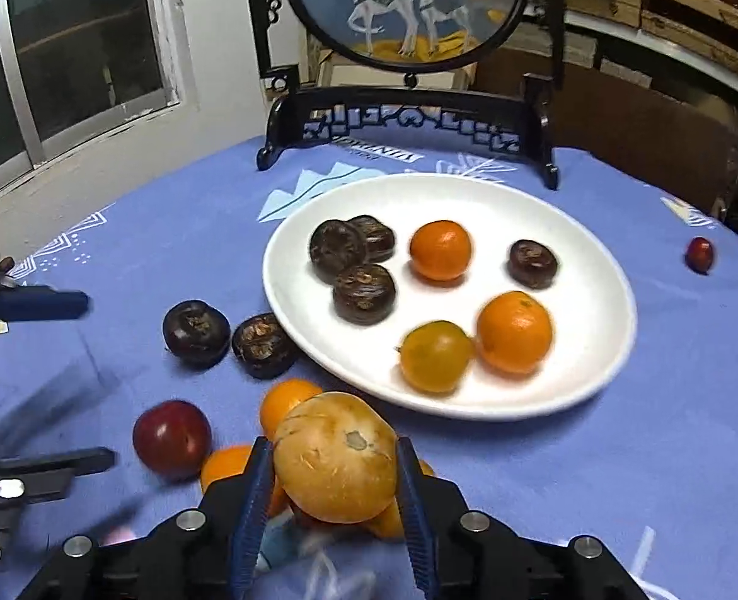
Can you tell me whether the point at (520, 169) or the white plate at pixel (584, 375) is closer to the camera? The nearer one is the white plate at pixel (584, 375).
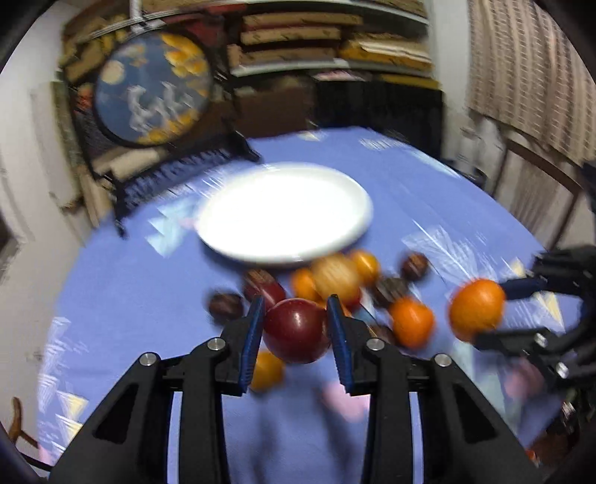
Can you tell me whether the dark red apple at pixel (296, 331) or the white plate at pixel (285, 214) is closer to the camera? The nearer one is the dark red apple.
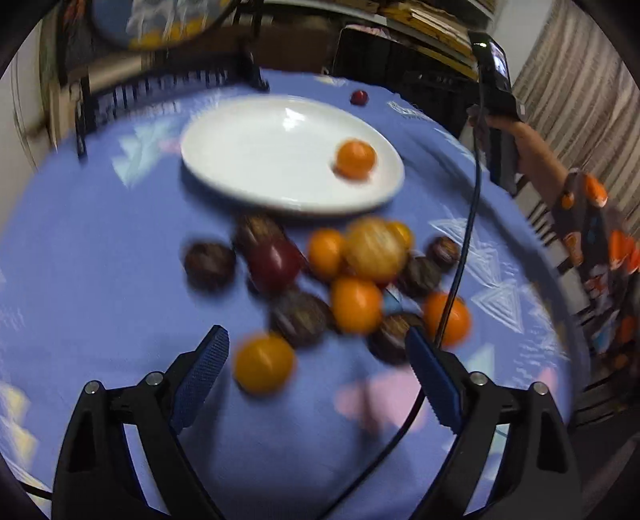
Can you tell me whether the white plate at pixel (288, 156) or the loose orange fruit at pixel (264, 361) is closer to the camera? The nearer one is the loose orange fruit.
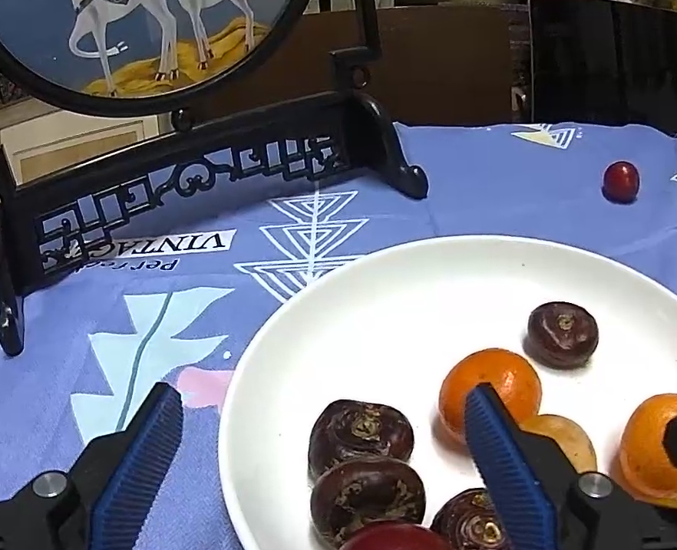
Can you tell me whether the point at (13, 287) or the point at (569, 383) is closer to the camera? The nearer one is the point at (569, 383).
